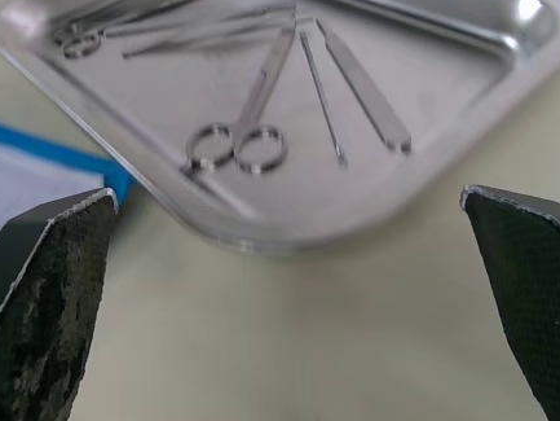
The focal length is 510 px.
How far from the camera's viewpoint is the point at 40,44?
322 mm

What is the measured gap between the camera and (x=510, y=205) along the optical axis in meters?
0.087

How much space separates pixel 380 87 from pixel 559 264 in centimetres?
18.6

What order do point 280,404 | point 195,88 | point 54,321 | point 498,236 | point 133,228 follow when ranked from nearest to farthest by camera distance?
1. point 54,321
2. point 498,236
3. point 280,404
4. point 133,228
5. point 195,88

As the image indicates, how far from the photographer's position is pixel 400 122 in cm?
22.9

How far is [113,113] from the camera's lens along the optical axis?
0.256m

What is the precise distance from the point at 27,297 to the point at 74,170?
0.157 meters

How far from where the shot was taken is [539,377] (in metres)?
0.082

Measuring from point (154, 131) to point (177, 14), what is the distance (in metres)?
0.140

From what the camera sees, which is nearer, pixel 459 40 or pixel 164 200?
pixel 164 200

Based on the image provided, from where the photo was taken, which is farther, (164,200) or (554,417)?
(164,200)

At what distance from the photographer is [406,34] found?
0.284 m

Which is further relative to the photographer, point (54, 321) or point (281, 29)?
point (281, 29)

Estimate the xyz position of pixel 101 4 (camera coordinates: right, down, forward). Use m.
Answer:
(-0.131, -0.151, 0.351)

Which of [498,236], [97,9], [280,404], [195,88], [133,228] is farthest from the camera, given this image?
[97,9]

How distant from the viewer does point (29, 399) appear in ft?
0.206

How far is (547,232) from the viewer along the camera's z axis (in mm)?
78

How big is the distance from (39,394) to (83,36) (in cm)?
31.3

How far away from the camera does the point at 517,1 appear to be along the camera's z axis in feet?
0.834

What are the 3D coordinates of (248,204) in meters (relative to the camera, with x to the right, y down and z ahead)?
(-0.012, -0.003, 0.196)

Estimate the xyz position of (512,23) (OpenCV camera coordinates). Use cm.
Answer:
(11.8, -9.5, 25.8)

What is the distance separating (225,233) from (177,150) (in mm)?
79

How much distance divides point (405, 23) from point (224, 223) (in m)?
0.194
